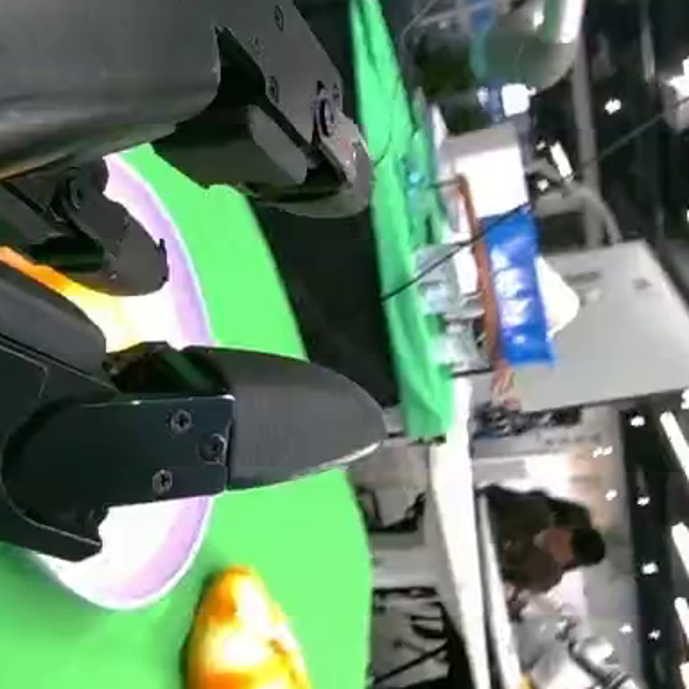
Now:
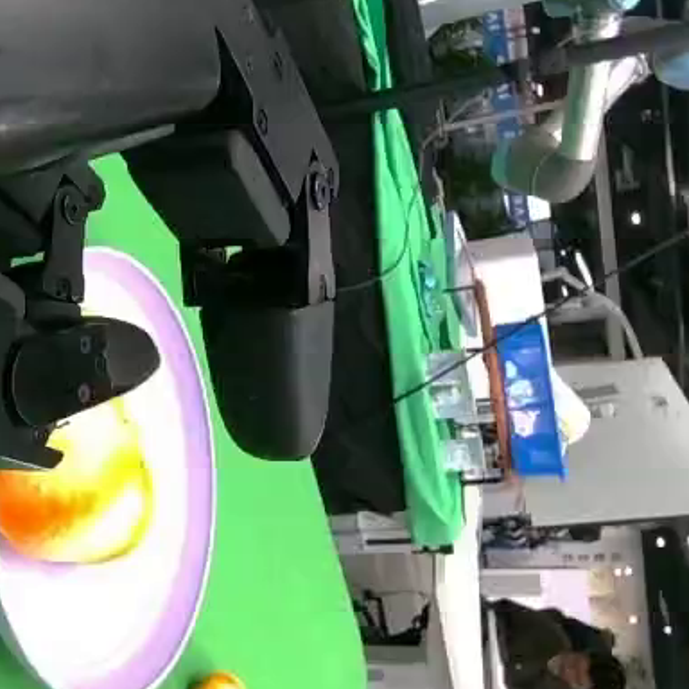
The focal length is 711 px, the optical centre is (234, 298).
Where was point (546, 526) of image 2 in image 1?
[532, 412]
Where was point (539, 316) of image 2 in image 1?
[522, 207]
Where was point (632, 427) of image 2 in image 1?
[616, 311]
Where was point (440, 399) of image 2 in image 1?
[429, 294]
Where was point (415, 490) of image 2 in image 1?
[408, 385]
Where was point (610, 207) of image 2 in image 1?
[588, 94]
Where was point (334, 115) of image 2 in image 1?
[309, 3]
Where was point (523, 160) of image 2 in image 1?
[502, 47]
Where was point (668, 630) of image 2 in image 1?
[644, 502]
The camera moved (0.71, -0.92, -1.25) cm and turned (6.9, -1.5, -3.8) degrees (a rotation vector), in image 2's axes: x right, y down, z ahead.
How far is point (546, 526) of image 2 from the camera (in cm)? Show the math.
Same point in image 1: (532, 412)
Lens distortion: small
With the camera's turn undone = (532, 412) rotated by (-6.9, 1.5, 3.8) degrees = (552, 525)
Shift in x = 552 - 546 = 6 px, too small to triangulate
Depth ≈ 126.7 cm
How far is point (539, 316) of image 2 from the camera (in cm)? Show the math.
Same point in image 1: (522, 207)
Lens distortion: small
With the camera's turn undone = (522, 207) rotated by (-6.9, 1.5, 3.8) degrees = (545, 312)
Shift in x = 545 - 539 = 6 px, too small to triangulate
Depth ≈ 101.5 cm
